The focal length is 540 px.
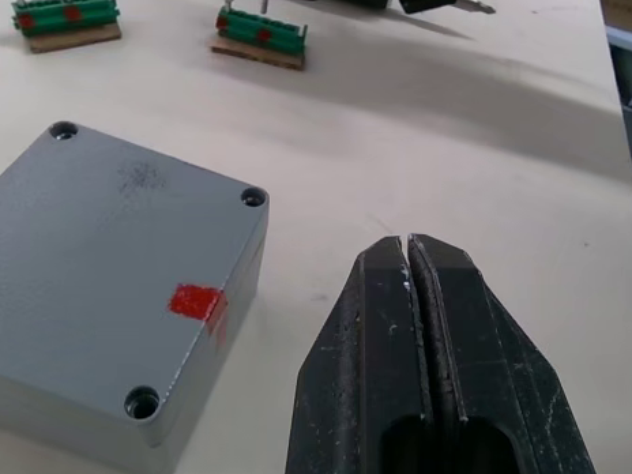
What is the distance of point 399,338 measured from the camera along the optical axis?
67 mm

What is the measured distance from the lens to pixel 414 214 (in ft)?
0.791

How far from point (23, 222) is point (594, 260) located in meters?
0.229

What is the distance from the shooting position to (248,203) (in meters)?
0.167

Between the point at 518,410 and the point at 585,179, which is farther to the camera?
the point at 585,179

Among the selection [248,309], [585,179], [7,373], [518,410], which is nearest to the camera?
[518,410]

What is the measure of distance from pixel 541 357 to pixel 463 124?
0.238m

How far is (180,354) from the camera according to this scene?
0.130 m

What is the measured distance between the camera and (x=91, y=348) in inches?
5.04

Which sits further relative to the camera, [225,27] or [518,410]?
[225,27]

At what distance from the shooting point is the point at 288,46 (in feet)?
0.933

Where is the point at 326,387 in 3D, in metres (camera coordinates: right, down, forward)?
(0.001, 0.018, 0.066)

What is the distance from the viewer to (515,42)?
0.349 metres

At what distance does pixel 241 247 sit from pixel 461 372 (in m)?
0.098

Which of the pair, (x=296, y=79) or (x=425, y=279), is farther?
(x=296, y=79)

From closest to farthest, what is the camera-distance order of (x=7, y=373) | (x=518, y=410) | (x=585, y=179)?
(x=518, y=410), (x=7, y=373), (x=585, y=179)

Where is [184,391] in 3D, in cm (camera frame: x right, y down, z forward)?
(-3.2, 3.8, 13.8)

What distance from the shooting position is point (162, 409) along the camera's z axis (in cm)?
12.3

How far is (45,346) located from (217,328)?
0.042m

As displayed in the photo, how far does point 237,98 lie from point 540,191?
159 mm

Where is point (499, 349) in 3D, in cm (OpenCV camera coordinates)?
(2.2, 1.4, 6.5)

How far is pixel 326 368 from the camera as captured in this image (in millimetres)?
68

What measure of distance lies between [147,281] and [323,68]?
18.9 centimetres
